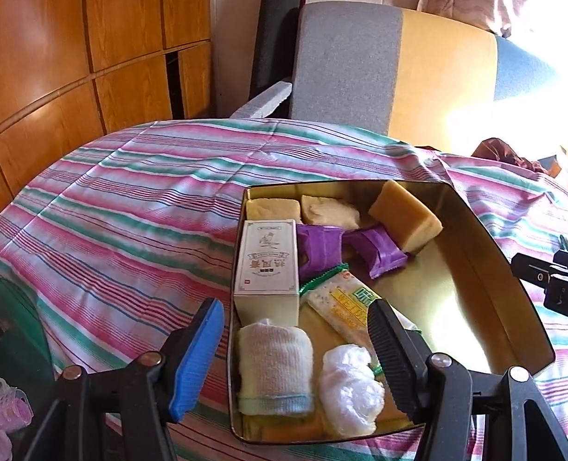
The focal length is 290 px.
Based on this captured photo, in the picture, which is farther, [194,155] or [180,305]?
[194,155]

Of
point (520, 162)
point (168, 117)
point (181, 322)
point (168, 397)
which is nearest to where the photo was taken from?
point (168, 397)

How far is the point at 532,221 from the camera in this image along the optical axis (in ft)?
1.19

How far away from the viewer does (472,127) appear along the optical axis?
84.4 centimetres

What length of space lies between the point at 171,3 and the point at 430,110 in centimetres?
109.9

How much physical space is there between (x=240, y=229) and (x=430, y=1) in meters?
1.23

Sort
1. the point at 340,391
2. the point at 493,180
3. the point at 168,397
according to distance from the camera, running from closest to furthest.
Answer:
the point at 168,397 < the point at 340,391 < the point at 493,180

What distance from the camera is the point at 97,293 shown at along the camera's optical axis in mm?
276

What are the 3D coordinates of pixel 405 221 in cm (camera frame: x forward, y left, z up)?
(29.8, -13.6, 1.0)

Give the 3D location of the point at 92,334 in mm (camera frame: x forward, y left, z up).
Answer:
(234, 201, -108)

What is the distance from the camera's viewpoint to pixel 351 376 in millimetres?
175

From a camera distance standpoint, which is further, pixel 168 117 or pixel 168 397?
pixel 168 117

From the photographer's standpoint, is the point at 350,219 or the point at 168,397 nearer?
the point at 168,397

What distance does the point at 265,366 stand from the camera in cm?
18.3

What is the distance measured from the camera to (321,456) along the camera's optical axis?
6.46 inches

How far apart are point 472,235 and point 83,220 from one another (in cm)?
55.4

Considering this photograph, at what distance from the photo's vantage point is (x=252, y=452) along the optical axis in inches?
6.60

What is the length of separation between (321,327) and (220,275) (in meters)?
0.12

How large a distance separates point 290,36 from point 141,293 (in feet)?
3.60

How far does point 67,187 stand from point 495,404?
0.66 metres

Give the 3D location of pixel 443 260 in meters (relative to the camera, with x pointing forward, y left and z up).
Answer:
(0.311, -0.196, -0.037)

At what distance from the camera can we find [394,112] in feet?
3.00

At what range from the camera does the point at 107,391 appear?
63 mm
